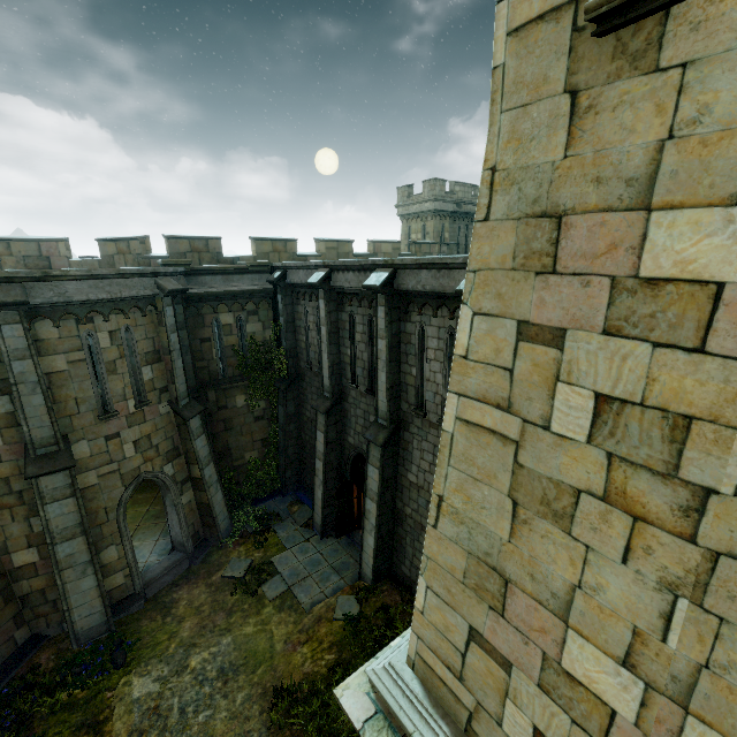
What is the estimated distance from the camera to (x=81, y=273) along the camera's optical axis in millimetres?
9648

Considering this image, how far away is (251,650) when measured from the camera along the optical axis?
10.4 meters

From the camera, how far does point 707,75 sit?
1.85m

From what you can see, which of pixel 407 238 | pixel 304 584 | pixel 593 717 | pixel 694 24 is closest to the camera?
pixel 694 24

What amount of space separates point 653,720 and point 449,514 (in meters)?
1.81

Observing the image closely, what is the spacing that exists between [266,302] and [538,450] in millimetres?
14537

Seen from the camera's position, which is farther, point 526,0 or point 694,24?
point 526,0

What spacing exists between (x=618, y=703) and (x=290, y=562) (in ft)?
41.3

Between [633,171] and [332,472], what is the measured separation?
525 inches

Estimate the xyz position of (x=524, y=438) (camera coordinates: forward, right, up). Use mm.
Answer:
(2863, 1212, -541)

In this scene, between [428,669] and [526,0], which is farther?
[428,669]

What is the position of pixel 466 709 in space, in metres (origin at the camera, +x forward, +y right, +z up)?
(3.69, 0.99, -3.42)

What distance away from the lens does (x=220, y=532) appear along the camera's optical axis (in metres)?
14.1

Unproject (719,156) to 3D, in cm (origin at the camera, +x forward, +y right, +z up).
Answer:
(185, 176, 107)

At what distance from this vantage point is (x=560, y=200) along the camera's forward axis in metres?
2.46

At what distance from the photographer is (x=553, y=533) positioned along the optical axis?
2764mm

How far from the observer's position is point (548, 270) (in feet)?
8.45

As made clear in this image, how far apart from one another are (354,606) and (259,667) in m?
2.89

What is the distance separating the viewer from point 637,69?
2064 millimetres

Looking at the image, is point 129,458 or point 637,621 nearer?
point 637,621

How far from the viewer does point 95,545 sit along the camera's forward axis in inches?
436

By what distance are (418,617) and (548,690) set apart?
1495 mm

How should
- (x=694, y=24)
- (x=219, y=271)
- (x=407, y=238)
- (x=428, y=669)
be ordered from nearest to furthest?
(x=694, y=24) < (x=428, y=669) < (x=219, y=271) < (x=407, y=238)
